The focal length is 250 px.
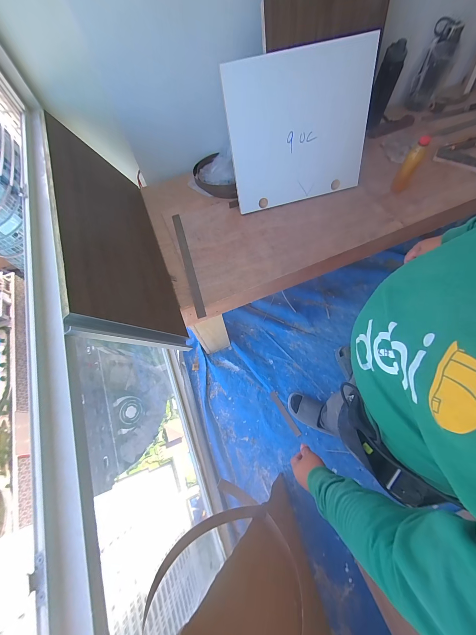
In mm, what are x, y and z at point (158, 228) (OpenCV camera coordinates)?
(-299, -337, 940)

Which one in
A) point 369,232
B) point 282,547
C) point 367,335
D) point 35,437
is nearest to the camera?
point 367,335

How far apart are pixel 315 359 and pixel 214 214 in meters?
0.90

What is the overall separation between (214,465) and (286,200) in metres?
1.17

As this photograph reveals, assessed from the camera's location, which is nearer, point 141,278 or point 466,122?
point 141,278

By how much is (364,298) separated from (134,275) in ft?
4.28

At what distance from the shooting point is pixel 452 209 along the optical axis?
0.90 meters

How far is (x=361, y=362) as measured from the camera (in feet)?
1.13

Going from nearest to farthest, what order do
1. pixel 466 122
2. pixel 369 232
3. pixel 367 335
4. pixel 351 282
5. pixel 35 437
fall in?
1. pixel 367 335
2. pixel 35 437
3. pixel 369 232
4. pixel 466 122
5. pixel 351 282

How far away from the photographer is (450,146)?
3.271 ft

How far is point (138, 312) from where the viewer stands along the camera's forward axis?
60.5cm

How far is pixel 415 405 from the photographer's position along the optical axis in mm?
222

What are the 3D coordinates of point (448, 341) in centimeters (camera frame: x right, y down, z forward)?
(16.9, 1.9, 20.0)

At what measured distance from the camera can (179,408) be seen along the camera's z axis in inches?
49.55

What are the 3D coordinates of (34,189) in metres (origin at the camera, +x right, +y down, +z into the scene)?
(-0.487, -0.307, 0.595)

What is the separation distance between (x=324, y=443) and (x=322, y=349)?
0.46 meters

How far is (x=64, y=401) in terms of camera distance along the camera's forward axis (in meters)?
0.42

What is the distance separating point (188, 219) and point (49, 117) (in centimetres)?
47.2

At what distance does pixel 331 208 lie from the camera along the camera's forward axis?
93.8 centimetres

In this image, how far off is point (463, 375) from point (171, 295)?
2.363 ft

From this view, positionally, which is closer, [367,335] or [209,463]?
[367,335]

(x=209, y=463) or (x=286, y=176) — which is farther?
(x=209, y=463)

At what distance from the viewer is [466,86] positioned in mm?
1168
